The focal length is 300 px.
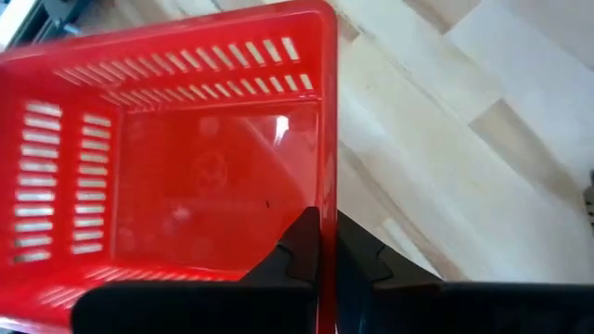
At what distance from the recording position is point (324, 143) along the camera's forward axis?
0.095 m

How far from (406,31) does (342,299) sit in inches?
10.08

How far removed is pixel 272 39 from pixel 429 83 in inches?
6.86

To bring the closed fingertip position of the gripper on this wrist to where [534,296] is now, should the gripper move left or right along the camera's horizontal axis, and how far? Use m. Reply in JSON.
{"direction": "right", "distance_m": 0.018}

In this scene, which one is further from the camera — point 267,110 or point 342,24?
point 342,24

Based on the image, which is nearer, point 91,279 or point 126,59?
point 126,59

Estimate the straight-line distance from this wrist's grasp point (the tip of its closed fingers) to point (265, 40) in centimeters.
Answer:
8.2

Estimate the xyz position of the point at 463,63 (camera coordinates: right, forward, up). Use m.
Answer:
(0.134, 0.243, 0.087)

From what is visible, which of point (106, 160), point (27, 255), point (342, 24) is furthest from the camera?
point (342, 24)

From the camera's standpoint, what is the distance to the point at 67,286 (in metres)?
0.173

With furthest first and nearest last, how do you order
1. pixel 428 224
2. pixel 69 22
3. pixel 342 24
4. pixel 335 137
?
pixel 69 22
pixel 342 24
pixel 428 224
pixel 335 137

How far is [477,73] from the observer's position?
239 mm

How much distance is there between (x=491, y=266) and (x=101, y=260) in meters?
0.280

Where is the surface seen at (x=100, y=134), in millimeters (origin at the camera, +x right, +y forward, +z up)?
(-137, 205, 24)

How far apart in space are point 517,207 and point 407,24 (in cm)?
17.5

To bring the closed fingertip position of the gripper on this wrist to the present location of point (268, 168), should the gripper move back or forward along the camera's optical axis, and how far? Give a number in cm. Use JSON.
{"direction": "forward", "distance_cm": 6.7}

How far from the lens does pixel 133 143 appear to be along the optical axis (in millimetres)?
207

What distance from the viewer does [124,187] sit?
20.6 centimetres

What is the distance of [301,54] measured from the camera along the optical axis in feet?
0.448

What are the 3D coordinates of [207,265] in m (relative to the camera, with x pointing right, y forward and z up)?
(-0.056, 0.181, -0.058)

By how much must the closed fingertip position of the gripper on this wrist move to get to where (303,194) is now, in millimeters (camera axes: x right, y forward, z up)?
(-8, 59, 5)

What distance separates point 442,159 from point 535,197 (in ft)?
0.227

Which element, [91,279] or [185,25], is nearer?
[185,25]

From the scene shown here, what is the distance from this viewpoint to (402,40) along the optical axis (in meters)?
0.264

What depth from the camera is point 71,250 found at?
18.8 cm

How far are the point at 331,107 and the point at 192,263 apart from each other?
140 millimetres

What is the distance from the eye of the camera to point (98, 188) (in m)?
0.202
